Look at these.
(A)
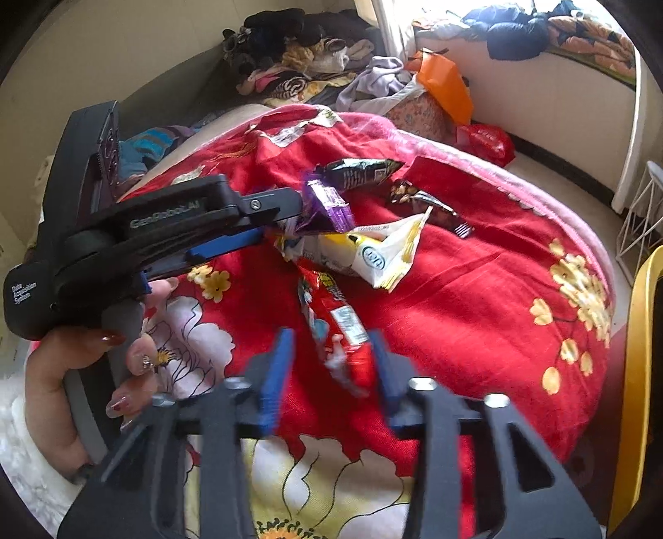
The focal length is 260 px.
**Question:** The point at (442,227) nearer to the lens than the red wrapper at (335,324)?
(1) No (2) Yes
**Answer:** 1

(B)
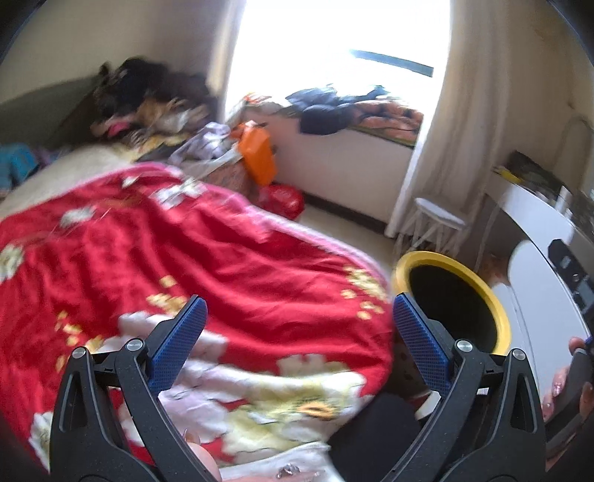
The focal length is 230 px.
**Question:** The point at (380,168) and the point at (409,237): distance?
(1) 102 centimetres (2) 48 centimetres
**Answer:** 2

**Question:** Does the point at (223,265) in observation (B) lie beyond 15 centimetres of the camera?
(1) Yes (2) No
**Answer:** 1

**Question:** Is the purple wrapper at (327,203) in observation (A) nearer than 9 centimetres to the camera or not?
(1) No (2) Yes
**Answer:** 1

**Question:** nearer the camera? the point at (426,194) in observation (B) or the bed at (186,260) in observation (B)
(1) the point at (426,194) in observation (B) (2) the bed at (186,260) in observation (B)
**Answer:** 2

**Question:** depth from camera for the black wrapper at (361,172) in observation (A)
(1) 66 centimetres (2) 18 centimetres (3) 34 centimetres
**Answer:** 2

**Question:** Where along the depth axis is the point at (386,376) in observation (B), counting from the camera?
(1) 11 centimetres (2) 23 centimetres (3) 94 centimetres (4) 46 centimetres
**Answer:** 2

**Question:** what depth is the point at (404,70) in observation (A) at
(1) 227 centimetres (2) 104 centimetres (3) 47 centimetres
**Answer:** 2

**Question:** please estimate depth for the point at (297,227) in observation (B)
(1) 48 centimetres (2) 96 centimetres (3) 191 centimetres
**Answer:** 1

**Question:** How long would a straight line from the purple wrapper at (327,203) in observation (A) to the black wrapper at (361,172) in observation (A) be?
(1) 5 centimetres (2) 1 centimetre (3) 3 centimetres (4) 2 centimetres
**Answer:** 1

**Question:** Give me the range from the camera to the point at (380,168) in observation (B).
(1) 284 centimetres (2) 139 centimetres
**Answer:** 2

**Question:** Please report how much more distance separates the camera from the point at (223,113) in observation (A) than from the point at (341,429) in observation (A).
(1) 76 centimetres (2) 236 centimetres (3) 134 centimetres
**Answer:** 3

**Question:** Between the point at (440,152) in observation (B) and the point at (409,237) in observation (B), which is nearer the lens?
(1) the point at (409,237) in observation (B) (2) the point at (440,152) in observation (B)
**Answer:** 2

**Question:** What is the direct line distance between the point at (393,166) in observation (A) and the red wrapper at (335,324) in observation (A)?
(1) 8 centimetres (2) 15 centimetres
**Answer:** 2

